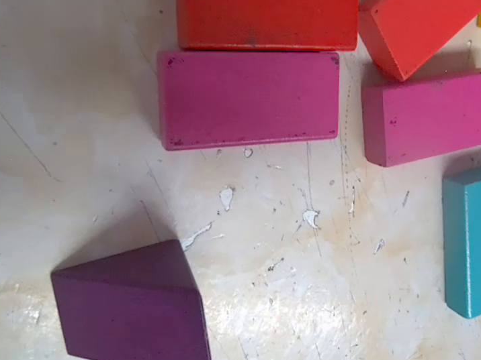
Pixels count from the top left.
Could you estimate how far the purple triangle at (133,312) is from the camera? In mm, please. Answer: 133 millimeters
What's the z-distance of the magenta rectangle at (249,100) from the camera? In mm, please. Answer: 148 millimeters
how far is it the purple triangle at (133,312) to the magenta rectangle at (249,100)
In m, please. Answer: 0.070 meters
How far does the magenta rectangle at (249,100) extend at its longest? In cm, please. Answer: 6.1 centimeters
